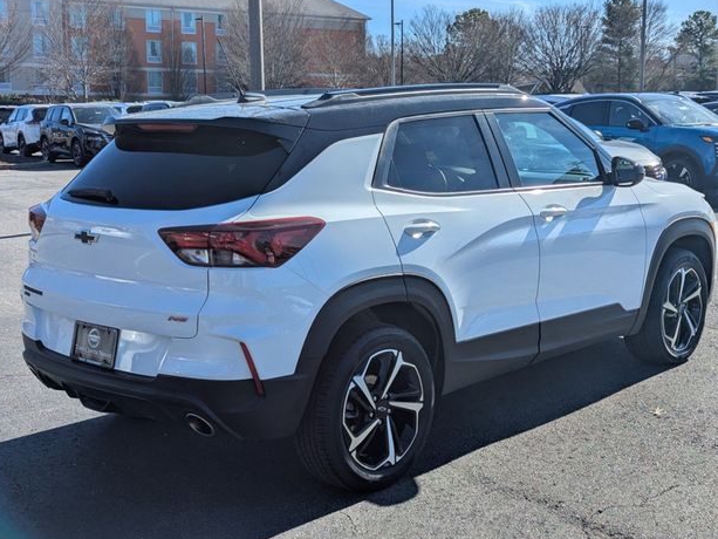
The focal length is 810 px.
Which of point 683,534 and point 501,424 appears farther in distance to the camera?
point 501,424

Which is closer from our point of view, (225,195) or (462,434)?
(225,195)

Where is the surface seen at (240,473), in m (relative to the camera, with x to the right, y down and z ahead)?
(-0.59, 1.02, 4.06)

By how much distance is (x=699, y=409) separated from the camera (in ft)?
15.7

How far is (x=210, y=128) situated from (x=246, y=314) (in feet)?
3.09

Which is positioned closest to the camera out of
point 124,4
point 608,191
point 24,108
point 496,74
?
point 608,191

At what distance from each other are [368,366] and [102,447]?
1652mm

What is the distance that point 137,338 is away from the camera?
343 centimetres

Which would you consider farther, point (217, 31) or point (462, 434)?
point (217, 31)

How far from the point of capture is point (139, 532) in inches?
137

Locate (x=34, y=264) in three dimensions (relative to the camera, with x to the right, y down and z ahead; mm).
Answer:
(-1594, -26, 3987)

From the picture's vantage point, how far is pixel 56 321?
3.80 m

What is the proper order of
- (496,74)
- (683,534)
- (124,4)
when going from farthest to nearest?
(124,4), (496,74), (683,534)

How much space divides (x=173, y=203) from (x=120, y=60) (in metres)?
60.9

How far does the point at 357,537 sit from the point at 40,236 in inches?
82.4

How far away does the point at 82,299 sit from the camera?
361cm

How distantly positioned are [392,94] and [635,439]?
2250 mm

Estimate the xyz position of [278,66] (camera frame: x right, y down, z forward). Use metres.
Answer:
(-4.51, -11.34, 45.29)

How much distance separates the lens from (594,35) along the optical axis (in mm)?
51958

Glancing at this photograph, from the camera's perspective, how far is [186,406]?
331 cm

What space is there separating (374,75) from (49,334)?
48861 mm

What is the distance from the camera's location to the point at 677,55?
59.7 m

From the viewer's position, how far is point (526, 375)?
18.0ft
